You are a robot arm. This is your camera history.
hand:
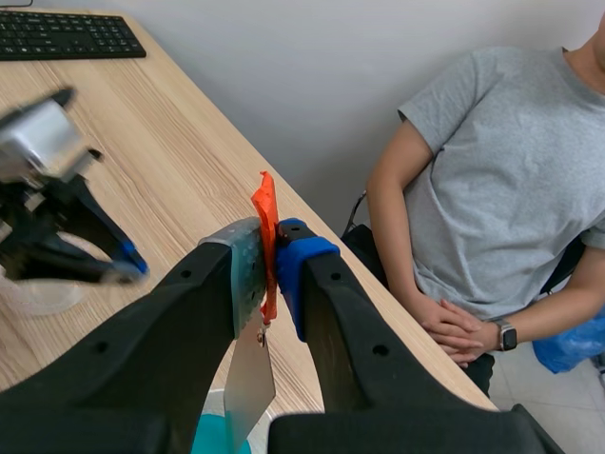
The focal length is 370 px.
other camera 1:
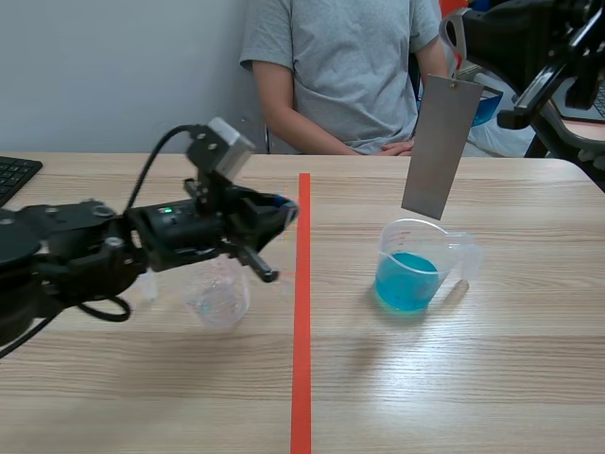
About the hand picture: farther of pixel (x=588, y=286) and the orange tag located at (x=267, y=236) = pixel (x=588, y=286)
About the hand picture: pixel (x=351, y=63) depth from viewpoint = 843 mm
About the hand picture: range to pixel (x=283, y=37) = 800 mm
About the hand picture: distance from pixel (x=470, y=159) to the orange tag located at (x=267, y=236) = 711 mm
